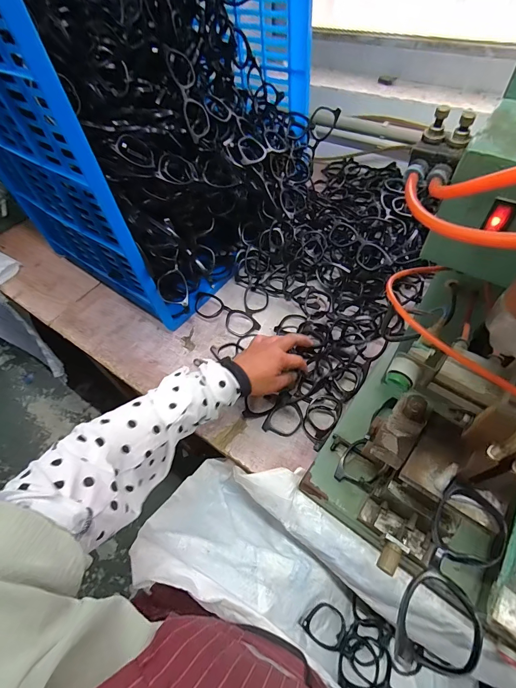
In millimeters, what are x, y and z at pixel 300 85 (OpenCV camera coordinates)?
(79, -478, 607)

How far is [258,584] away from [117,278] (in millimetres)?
535

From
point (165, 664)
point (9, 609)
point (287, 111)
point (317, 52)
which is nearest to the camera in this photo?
point (9, 609)

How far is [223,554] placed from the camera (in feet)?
1.523

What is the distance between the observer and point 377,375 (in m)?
0.494

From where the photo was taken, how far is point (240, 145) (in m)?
0.571

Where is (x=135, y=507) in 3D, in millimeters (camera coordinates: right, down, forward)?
(-133, 177, 355)

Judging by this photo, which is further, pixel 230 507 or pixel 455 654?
pixel 230 507

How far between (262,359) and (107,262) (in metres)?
0.335

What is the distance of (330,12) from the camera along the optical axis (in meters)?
0.836

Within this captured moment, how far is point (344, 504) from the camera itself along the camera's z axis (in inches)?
16.01

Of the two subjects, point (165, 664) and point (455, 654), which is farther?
point (455, 654)

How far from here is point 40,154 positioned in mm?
438

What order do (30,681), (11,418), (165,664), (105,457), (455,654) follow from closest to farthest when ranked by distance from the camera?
(30,681), (165,664), (105,457), (455,654), (11,418)

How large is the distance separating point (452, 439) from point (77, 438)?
35.9 centimetres

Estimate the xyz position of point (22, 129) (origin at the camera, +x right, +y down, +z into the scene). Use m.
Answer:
(-0.300, -0.273, 0.418)

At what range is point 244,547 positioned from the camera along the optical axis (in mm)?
469

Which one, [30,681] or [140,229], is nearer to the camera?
[30,681]

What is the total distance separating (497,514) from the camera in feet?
0.853

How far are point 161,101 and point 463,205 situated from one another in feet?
1.707

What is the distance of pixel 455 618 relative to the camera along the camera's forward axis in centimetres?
36.7

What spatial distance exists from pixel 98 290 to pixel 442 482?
2.271 ft

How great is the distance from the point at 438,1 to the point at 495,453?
3.460 ft
